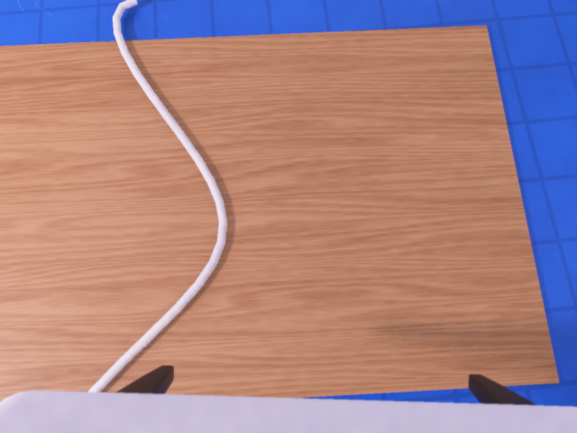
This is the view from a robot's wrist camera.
The point at (294, 354) — depth? 22.6 cm
The point at (30, 139) — depth? 25.7 cm
The point at (315, 18) — depth? 28.4 cm
The point at (420, 67) — depth? 27.1 cm
